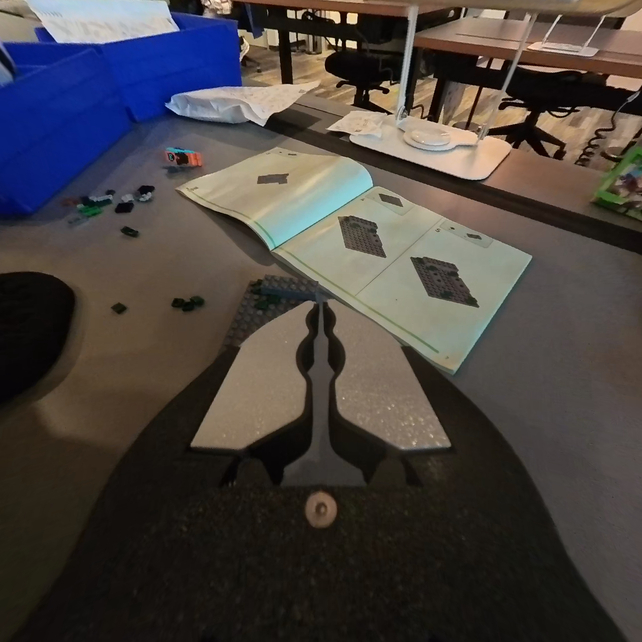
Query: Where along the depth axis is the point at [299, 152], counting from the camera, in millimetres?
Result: About 401 mm
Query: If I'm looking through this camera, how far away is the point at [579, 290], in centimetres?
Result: About 25 cm
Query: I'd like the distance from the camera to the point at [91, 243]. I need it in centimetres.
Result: About 28 cm
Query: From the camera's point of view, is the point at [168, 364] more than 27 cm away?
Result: No
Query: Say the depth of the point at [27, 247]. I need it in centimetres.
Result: About 28 cm
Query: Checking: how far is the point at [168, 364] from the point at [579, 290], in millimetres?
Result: About 359 mm
